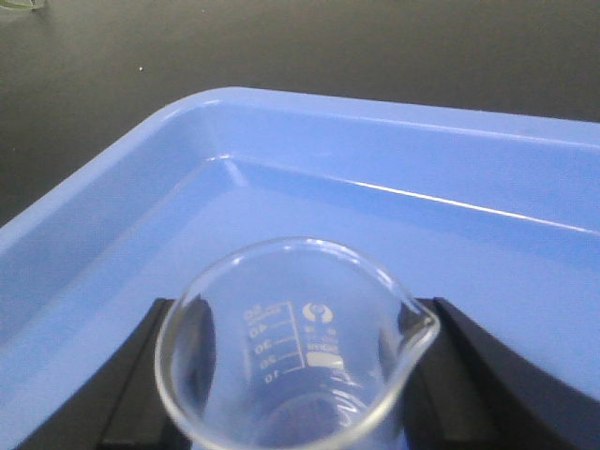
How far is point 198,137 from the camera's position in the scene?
23.0 cm

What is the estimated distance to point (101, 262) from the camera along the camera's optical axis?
7.86 inches

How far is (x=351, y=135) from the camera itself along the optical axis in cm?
19.5

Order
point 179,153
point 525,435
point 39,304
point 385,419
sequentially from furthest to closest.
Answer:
point 179,153
point 39,304
point 385,419
point 525,435

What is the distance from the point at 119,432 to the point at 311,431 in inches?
2.75

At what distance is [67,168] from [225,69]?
0.134 meters

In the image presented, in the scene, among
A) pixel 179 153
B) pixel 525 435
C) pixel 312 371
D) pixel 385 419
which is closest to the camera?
pixel 525 435

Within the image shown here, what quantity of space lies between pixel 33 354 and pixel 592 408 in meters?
0.183

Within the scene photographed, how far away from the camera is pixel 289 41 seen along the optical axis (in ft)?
1.200

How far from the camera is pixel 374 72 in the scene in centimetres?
29.8

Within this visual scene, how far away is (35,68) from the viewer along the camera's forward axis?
446 mm

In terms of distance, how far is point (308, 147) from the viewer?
0.209m

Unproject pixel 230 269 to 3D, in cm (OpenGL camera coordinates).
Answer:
(-1.8, -1.5, -11.7)

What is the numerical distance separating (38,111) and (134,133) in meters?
0.194

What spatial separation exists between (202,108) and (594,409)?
7.99 inches

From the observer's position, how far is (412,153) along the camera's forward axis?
0.183 meters

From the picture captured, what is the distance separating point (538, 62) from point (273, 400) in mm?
244

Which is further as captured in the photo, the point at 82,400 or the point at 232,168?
the point at 232,168

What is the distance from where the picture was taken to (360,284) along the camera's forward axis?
0.114 m

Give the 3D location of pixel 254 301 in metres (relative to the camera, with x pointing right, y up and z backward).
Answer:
(-0.012, -0.024, -0.120)

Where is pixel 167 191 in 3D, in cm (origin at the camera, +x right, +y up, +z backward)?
(-6.3, 0.8, -22.2)

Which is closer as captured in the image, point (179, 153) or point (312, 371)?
point (312, 371)

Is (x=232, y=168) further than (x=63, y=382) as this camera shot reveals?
Yes
